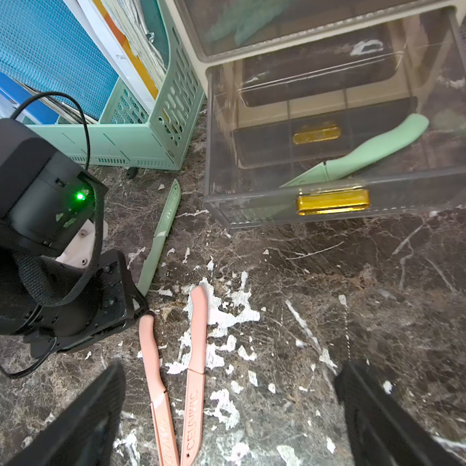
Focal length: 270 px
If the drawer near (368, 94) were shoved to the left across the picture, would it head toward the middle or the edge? the middle
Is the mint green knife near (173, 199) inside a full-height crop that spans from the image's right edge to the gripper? no
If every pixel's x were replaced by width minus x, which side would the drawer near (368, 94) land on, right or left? left
